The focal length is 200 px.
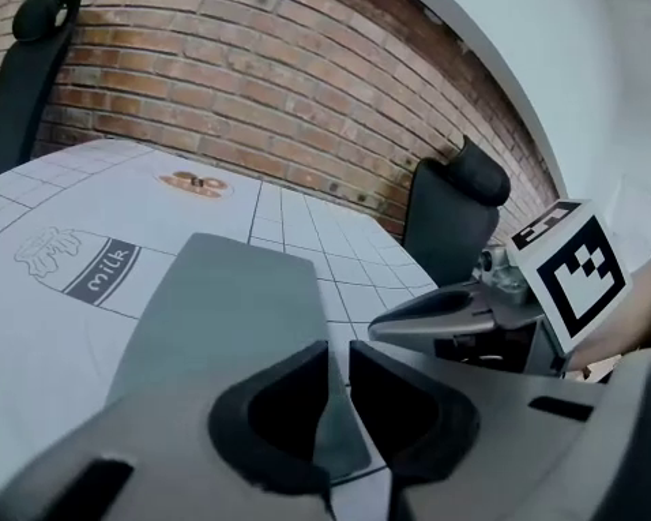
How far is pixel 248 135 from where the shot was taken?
0.483 m

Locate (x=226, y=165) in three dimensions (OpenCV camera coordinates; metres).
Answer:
(-0.283, -0.262, 0.516)

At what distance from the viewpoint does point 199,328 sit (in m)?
0.146

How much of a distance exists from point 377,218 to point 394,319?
0.625 metres

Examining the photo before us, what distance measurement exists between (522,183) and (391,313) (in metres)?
1.317

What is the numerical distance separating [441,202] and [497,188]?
0.893ft

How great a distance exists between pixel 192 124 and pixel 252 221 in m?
0.391

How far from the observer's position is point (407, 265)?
0.404m

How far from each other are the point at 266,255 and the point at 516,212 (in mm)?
1449

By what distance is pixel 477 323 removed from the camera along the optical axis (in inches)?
4.31

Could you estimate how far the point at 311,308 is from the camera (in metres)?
0.213

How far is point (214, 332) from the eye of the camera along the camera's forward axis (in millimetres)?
148

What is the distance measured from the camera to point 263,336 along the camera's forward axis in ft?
0.523

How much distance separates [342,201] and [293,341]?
1.877 ft

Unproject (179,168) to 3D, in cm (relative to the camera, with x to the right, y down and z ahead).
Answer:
(-32.7, -19.5, 37.7)

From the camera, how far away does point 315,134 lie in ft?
1.707

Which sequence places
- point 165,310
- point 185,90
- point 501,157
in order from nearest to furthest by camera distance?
1. point 165,310
2. point 185,90
3. point 501,157

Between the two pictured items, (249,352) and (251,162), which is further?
(251,162)

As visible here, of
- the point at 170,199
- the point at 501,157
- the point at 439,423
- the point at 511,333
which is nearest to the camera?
the point at 439,423

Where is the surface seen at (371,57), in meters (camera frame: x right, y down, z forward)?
(0.120, -0.568, 0.411)

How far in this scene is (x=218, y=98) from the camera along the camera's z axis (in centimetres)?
40.8

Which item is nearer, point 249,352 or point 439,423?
point 439,423

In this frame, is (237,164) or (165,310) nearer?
(165,310)
